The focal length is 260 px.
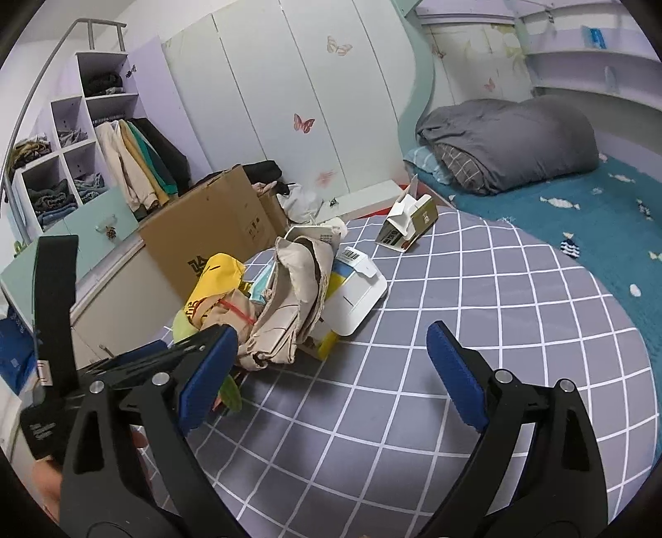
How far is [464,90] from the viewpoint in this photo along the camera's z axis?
1.18 m

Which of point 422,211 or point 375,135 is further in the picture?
point 375,135

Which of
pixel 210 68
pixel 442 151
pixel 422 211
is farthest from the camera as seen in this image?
pixel 210 68

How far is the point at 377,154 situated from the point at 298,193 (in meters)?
0.54

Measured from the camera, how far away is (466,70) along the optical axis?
1103 mm

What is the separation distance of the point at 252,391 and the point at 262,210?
104.5 centimetres

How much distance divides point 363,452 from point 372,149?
1.50 meters

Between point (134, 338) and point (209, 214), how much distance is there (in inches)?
22.12

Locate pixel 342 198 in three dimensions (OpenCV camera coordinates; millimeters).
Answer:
(63, -334, 1493)

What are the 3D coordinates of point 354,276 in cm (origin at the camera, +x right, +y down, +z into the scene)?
(1.9, 1.8, 21.3)

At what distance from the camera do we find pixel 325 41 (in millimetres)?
1061

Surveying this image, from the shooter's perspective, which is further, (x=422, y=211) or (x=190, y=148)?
(x=190, y=148)

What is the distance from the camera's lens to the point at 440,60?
3.576ft

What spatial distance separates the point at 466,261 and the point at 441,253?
0.104 feet

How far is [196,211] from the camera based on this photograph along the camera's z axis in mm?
810

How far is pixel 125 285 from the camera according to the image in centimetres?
73.7

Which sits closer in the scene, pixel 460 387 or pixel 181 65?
pixel 460 387

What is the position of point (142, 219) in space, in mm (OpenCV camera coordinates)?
(-934, -169, 995)

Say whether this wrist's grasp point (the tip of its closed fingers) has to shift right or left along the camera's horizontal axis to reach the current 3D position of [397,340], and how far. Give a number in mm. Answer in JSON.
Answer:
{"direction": "right", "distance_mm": 50}

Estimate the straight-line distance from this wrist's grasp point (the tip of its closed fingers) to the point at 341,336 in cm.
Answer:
8.8

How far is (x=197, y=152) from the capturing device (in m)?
1.30

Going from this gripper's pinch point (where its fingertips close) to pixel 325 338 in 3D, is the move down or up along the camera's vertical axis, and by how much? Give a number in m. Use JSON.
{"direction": "down", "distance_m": 0.029}

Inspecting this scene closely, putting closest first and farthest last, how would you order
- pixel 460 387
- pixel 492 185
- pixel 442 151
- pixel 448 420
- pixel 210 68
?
1. pixel 460 387
2. pixel 448 420
3. pixel 492 185
4. pixel 442 151
5. pixel 210 68

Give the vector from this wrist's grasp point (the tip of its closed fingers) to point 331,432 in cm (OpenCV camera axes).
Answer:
(-0.1, 8.1, 0.9)

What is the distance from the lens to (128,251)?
87.6 centimetres

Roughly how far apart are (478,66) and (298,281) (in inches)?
70.17

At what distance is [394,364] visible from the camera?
0.17m
